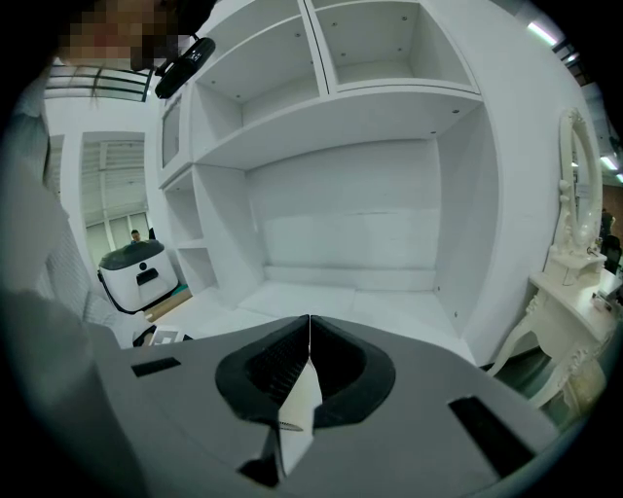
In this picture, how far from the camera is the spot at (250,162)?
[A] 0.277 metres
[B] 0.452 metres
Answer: B
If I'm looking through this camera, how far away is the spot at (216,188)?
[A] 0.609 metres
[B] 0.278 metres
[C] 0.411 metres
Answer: C
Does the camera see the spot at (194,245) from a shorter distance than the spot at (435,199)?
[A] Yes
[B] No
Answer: B
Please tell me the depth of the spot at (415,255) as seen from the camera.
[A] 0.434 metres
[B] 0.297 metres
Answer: A
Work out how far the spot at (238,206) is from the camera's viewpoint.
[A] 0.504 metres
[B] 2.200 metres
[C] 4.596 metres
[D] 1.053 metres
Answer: A
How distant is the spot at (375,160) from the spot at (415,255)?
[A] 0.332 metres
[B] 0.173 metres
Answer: A
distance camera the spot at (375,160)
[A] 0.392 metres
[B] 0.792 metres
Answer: A
